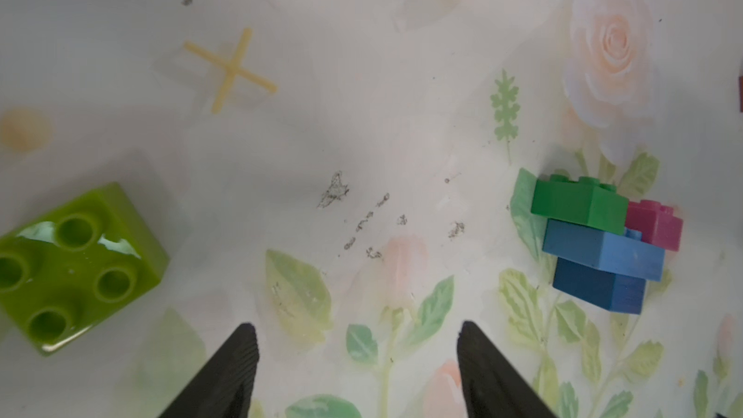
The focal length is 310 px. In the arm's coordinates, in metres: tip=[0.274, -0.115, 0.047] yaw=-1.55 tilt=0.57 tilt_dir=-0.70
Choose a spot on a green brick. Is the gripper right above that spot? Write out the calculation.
Green brick: pixel (76, 263)
Spot straight below the gripper: (322, 284)
Offset right in the picture ≈ -0.074 m
Offset up in the picture ≈ 0.026 m
Picture right, in the arm's axes = (cos(yaw), sin(yaw)) = (cos(-1.55), sin(-1.55)) = (0.021, -1.000)
Picture up, in the arm's axes = (-sin(yaw), cos(yaw)) = (1.000, 0.021)
Move = offset right × picture right + offset up × picture up = -0.074 × (0.021, -1.000) + 0.026 × (1.000, 0.021) = (0.024, 0.075) m
Goal = tip + move = (0.274, -0.115) + (0.024, 0.075) = (0.298, -0.040) m
Distance to move = √(0.024² + 0.075²) = 0.079 m
Lined up (within 0.02 m)? 0.079 ≥ 0.02, so no
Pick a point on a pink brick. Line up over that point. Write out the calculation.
Pink brick: pixel (650, 217)
Spot straight below the gripper: (322, 284)
Offset right in the picture ≈ 0.195 m
Offset up in the picture ≈ 0.015 m
Picture right, in the arm's axes = (cos(yaw), sin(yaw)) = (cos(-1.55), sin(-1.55)) = (0.021, -1.000)
Picture up, in the arm's axes = (-sin(yaw), cos(yaw)) = (1.000, 0.021)
Move = offset right × picture right + offset up × picture up = 0.195 × (0.021, -1.000) + 0.015 × (1.000, 0.021) = (0.019, -0.195) m
Goal = tip + move = (0.274, -0.115) + (0.019, -0.195) = (0.293, -0.310) m
Distance to move = √(0.019² + (-0.195)²) = 0.196 m
Lined up to begin with (within 0.02 m)? 0.196 ≥ 0.02, so no
